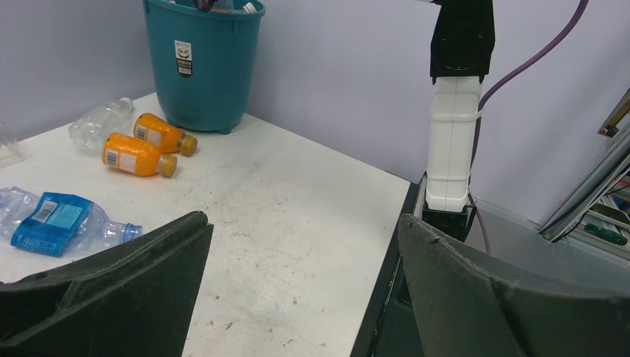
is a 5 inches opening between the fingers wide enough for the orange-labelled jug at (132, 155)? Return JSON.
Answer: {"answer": true}
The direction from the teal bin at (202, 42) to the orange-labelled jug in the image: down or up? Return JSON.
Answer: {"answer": "down"}
